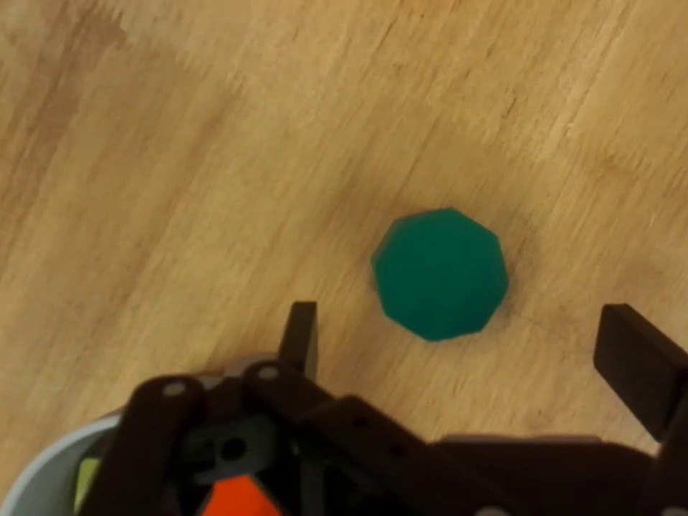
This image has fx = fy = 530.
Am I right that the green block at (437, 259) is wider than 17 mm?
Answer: yes
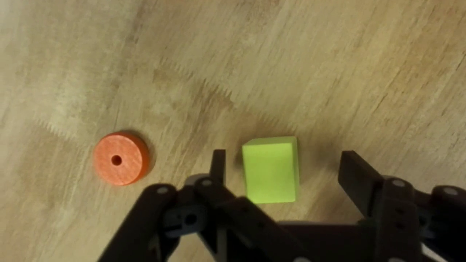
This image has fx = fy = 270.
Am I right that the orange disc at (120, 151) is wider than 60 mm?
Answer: no
